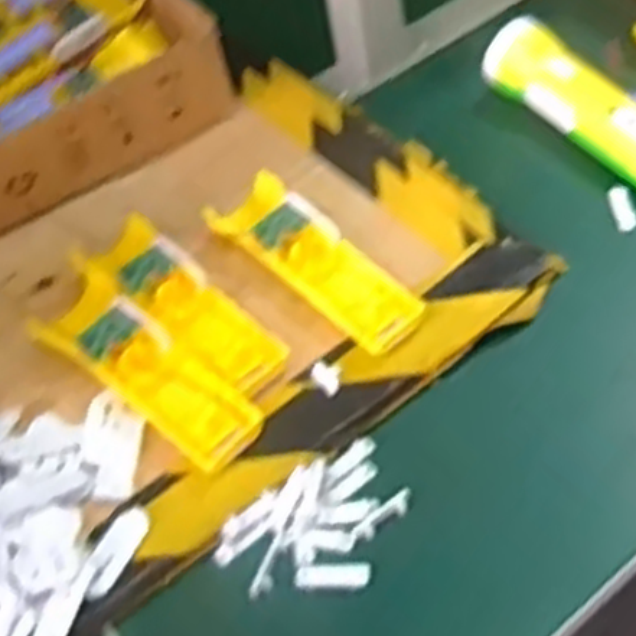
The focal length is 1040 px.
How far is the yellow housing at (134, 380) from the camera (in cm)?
61.4
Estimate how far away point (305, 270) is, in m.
0.64
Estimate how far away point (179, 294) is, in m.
0.63
